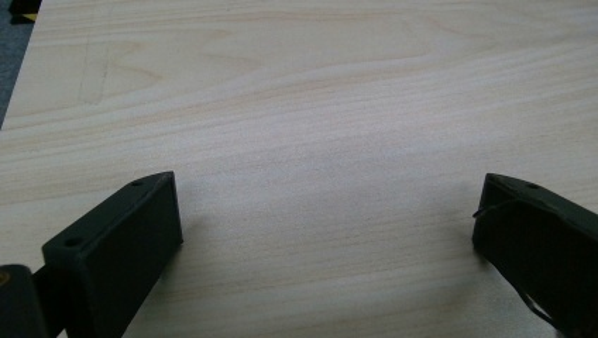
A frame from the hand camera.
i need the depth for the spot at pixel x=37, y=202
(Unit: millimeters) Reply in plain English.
It's 107 mm away.

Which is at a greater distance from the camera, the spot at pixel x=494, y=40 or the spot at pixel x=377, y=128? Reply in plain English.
The spot at pixel x=494, y=40 is more distant.

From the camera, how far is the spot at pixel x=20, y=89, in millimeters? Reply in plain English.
The depth is 129 mm.

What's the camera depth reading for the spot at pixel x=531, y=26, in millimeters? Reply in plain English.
Approximately 142 mm.

